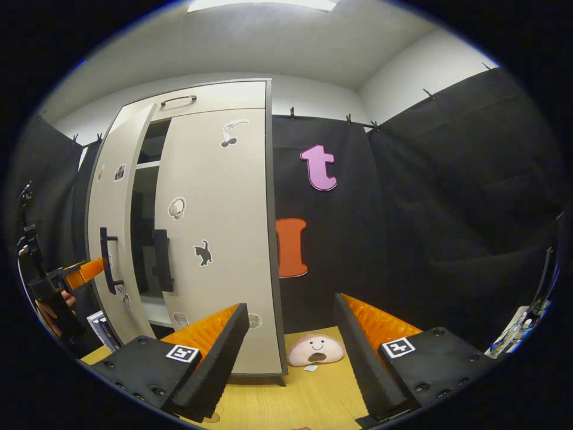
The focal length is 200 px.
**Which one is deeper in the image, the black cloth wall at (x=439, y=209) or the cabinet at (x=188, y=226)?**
The black cloth wall is farther.

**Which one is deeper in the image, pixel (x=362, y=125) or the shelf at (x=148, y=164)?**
Pixel (x=362, y=125) is farther.

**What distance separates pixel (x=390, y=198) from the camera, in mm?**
Its depth is about 949 millimeters.

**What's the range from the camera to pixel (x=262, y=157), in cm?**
Roughly 39.5 centimeters.

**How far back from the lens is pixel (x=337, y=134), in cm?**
Pixel (x=337, y=134) sits about 101.3 centimeters away.

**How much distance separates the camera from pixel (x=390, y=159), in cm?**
That's 93.9 centimeters.

